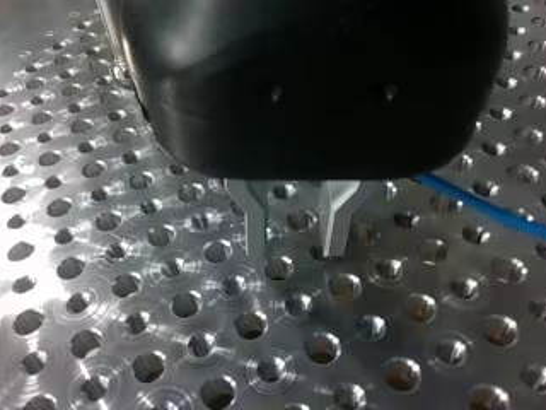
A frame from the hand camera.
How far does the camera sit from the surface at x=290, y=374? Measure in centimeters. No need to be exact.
13 cm
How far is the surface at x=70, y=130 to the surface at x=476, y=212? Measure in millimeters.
154 mm
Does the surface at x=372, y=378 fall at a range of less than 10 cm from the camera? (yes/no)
no
